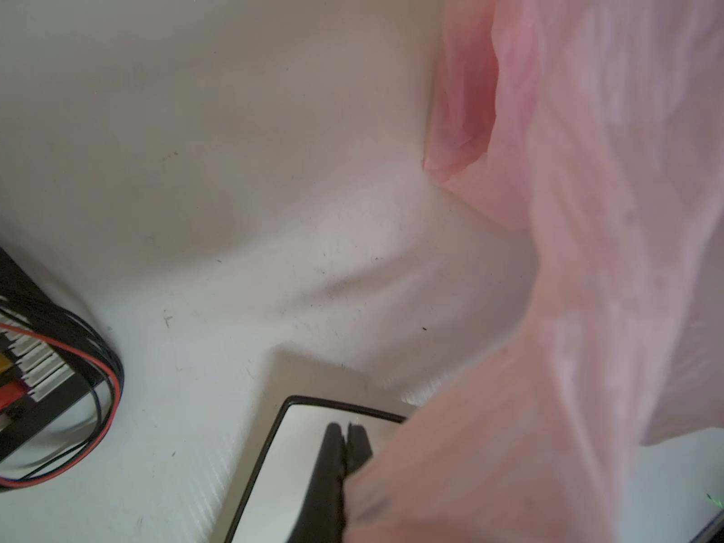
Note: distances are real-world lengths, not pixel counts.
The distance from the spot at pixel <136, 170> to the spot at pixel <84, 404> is 12.0 cm.
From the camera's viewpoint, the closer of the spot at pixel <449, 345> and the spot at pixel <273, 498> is the spot at pixel <273, 498>.
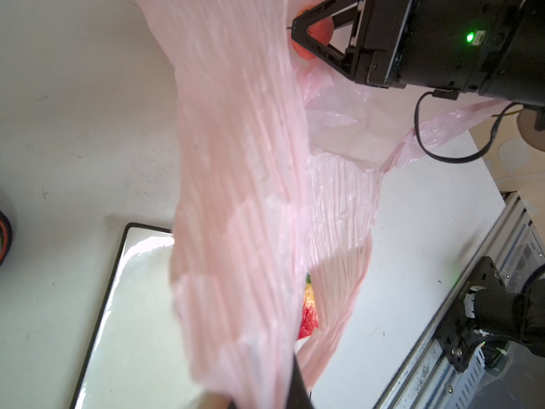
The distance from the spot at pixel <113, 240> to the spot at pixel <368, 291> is 31.2 cm.
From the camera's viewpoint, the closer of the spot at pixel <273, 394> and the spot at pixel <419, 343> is the spot at pixel <273, 394>.
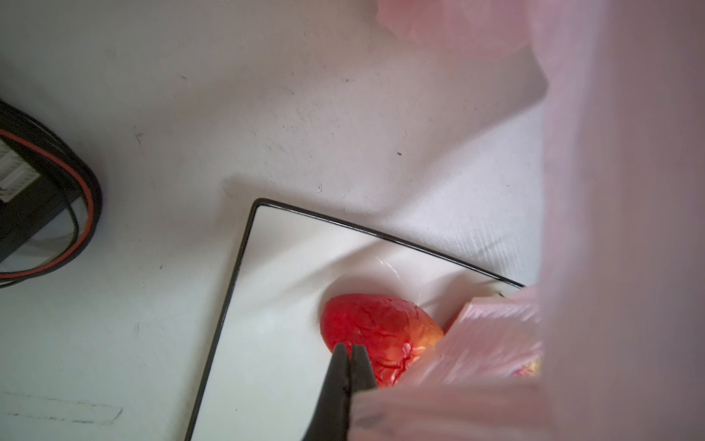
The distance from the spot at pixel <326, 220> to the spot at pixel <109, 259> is 12.9 cm.
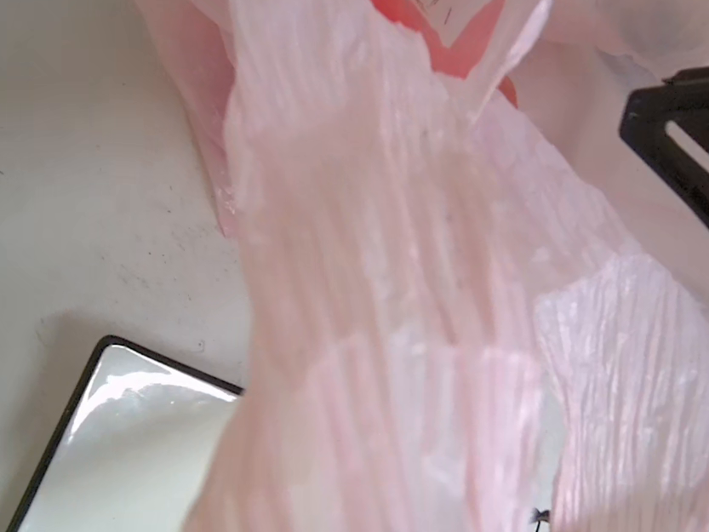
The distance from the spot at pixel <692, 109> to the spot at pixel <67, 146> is 23.9 cm.
